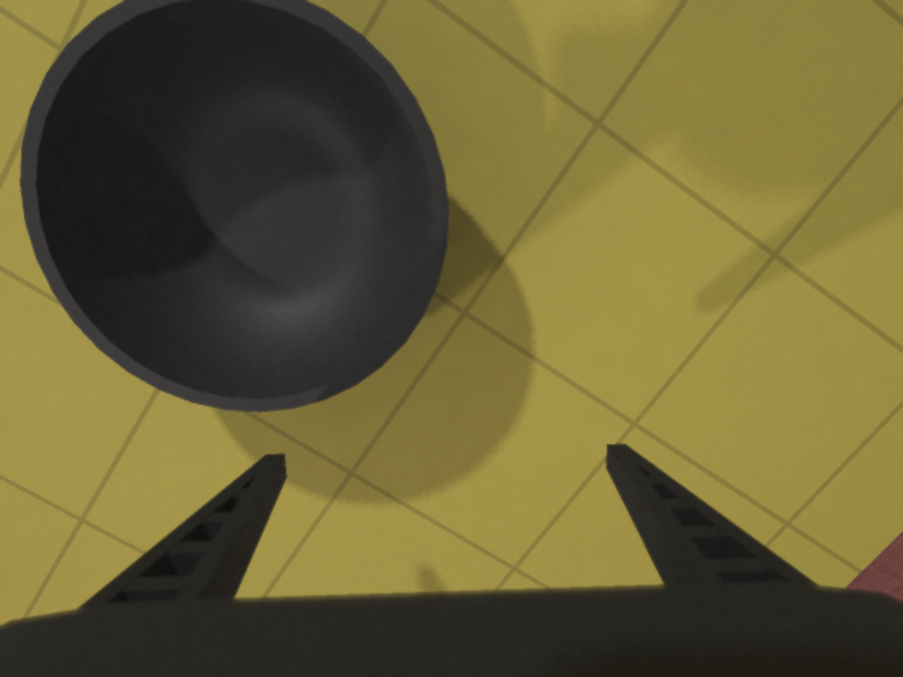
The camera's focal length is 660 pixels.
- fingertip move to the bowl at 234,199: left by 1.9 inches, up by 2.0 inches and forward by 1.3 inches
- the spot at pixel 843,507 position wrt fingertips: right by 4.2 inches, down by 1.3 inches and forward by 1.5 inches
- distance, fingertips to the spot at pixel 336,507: 2.3 inches
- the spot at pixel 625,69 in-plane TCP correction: right by 1.6 inches and up by 3.1 inches
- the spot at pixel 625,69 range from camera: 5.8 inches
